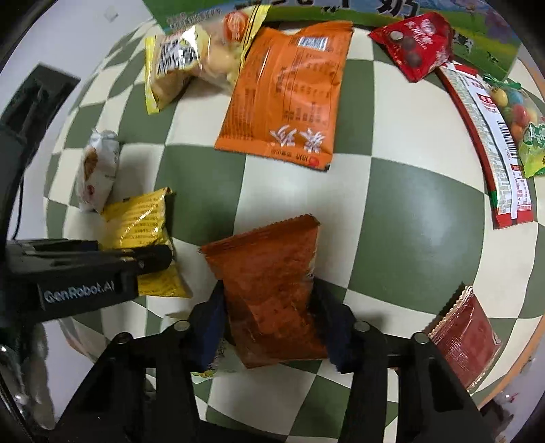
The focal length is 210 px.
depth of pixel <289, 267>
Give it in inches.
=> Its depth is about 3.9 in.
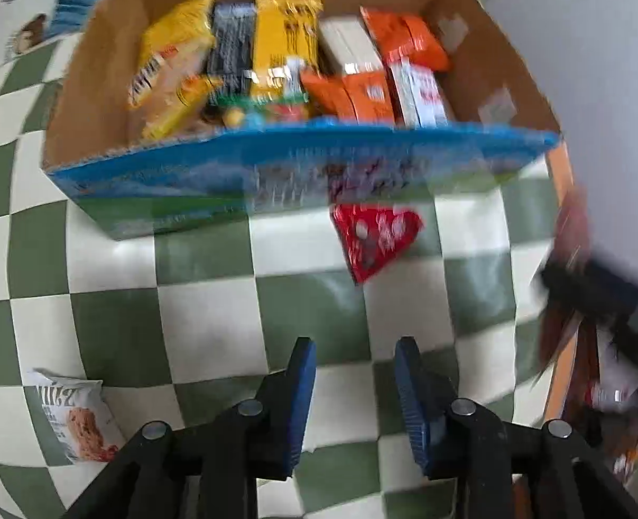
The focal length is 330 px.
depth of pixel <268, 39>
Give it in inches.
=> Its depth is about 8.2 in.
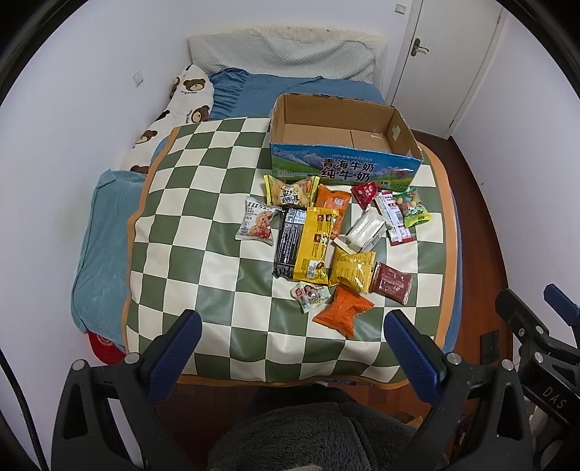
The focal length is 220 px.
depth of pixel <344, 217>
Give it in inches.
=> Its depth is about 18.6 in.
